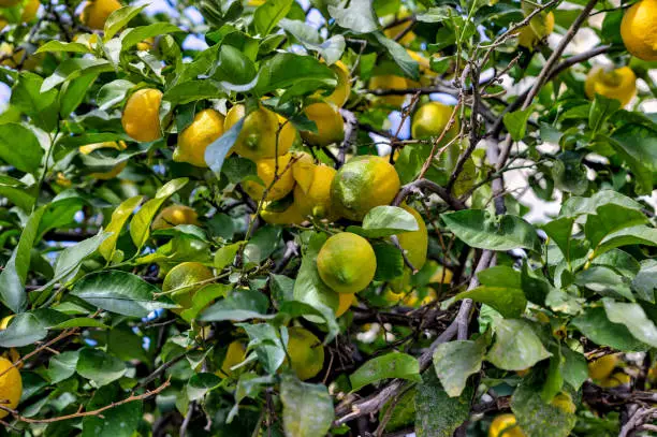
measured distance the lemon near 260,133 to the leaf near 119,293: 22 cm
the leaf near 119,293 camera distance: 118 cm
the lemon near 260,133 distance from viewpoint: 112 cm
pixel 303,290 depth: 110 cm
